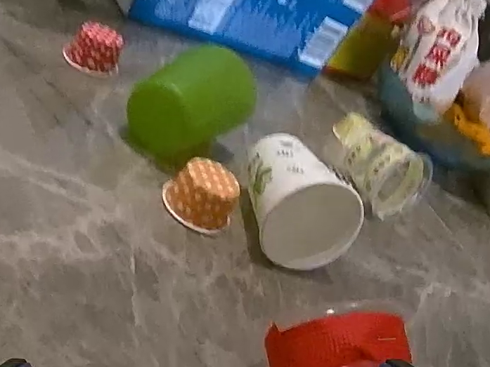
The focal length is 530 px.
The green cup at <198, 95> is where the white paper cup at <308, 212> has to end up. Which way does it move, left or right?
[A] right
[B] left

B

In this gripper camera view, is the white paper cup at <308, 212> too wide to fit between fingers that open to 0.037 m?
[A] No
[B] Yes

B

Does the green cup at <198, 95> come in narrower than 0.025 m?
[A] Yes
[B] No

B

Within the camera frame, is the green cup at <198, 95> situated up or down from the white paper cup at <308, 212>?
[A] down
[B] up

B

